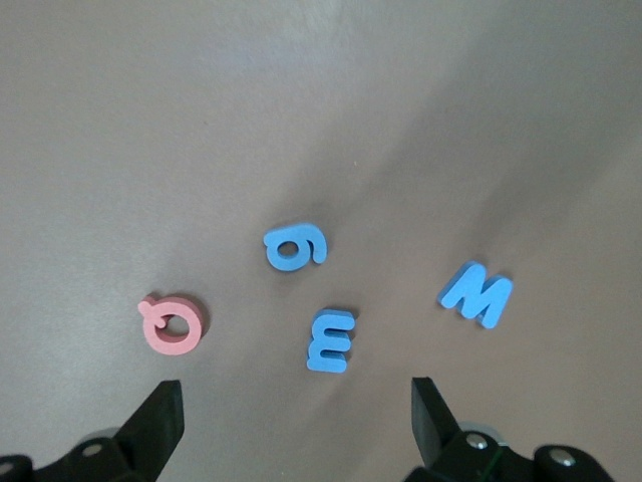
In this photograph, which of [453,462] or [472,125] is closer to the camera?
[453,462]

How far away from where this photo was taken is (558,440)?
0.26m

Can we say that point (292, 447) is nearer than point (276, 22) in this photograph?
No

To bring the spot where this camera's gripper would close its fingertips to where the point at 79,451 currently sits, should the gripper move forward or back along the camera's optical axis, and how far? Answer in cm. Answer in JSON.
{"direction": "back", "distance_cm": 6.2}

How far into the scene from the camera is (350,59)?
0.651 feet

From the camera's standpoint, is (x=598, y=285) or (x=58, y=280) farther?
(x=598, y=285)

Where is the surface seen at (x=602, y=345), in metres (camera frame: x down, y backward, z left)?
(0.067, -0.249, -0.181)

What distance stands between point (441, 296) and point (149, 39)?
207 mm

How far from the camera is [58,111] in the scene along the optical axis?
0.19 meters

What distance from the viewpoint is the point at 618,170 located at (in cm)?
22.3

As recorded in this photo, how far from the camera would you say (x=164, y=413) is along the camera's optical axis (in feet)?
0.43

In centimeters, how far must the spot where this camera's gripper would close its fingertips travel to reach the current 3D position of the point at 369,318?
8.0

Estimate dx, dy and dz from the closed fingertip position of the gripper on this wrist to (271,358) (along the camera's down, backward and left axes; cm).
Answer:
(1.0, -6.9, 2.0)

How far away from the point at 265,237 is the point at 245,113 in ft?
0.21

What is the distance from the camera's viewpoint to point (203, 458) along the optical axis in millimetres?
245

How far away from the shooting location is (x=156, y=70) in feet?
0.63

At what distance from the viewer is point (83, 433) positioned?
9.26 inches

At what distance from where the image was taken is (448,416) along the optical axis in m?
0.12

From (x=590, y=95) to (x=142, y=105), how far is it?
24.0cm

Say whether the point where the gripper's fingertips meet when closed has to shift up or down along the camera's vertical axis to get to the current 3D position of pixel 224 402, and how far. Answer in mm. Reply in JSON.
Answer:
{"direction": "down", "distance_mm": 38}

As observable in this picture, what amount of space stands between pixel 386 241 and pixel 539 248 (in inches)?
3.66

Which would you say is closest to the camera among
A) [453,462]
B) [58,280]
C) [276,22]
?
[453,462]

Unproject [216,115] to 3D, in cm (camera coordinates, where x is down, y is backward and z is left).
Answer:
(-6.5, -19.9, 5.5)

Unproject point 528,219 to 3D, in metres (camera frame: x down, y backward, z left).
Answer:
(-0.014, -0.225, -0.120)

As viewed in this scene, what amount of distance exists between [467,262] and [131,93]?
204 millimetres

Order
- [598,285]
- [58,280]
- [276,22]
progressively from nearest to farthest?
[276,22]
[58,280]
[598,285]

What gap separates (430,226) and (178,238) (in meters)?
0.14
